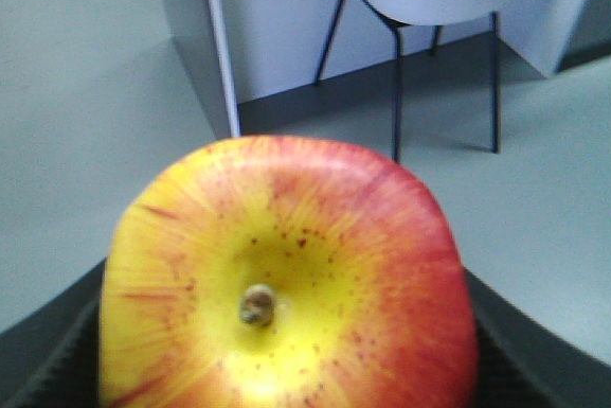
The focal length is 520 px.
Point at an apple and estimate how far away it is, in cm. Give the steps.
Location: (284, 287)
Edge pixels: (104, 280), (464, 280)
Size in the image = 464 - 104 = 360 px
True size ~ 6.3 cm
Distance = focal length * true size / size in the image = 520 * 6.3 / 360 = 9.1 cm
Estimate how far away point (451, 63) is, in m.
1.936
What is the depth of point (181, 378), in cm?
8.3
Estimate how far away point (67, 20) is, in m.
2.187
